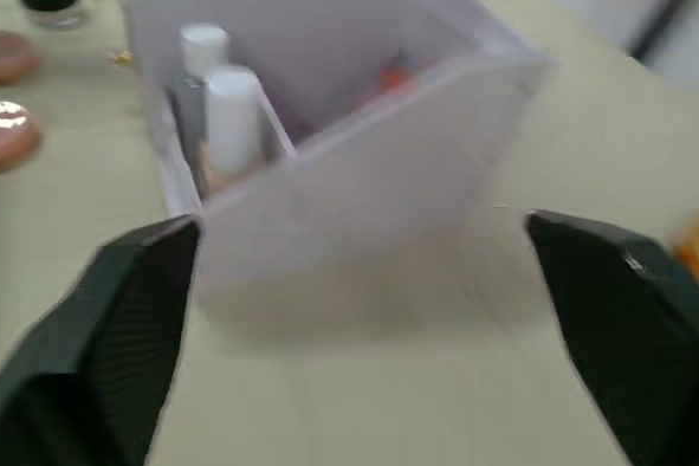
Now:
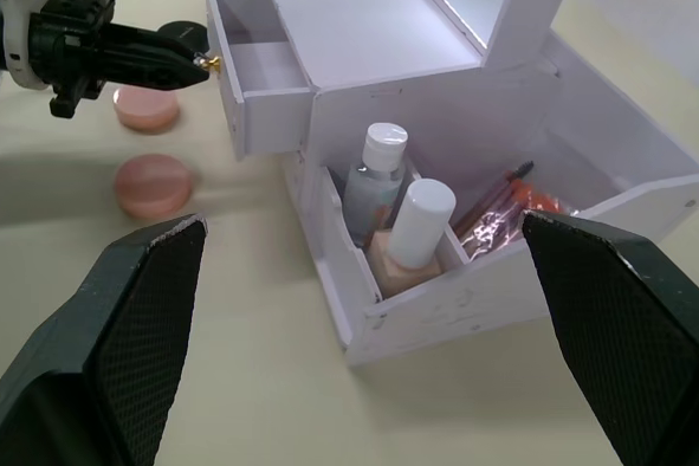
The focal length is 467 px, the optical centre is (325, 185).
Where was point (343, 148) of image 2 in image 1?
[179, 67]
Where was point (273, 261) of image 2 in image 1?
[123, 199]
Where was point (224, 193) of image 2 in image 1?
[76, 137]
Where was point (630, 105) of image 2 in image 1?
[467, 1]
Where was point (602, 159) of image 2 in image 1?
[450, 63]
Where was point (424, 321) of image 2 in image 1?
[260, 234]
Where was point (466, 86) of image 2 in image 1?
out of view
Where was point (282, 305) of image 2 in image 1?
hidden
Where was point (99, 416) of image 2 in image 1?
on the gripper
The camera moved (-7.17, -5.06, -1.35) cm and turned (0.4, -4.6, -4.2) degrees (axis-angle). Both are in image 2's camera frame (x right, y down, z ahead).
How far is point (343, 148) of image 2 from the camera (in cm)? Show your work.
In image 1: (179, 67)
Lens distortion: small
With the camera's turn undone = (179, 67) rotated by (-0.4, 4.6, 4.2) degrees = (228, 64)
Parallax in x = 228 - 343 = -115 px
Pixels from centre = 228 - 325 = -97 px
Depth = (focal length * move right - pixels from centre * move ahead) / parallax = (467 * (-7.17) - (-97) * (-1.35)) / (-115) = (-3348.39 - 130.95) / (-115) = -3479.34 / (-115) = 30.3 cm
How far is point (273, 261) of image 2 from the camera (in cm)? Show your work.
In image 1: (123, 199)
Lens distortion: small
With the camera's turn undone = (123, 199) rotated by (-0.4, 4.6, 4.2) degrees = (165, 189)
Parallax in x = 165 - 273 = -108 px
Pixels from centre = 165 - 325 = -160 px
Depth = (focal length * move right - pixels from centre * move ahead) / parallax = (467 * (-7.17) - (-160) * (-1.35)) / (-108) = (-3348.39 - 216) / (-108) = -3564.39 / (-108) = 33.0 cm
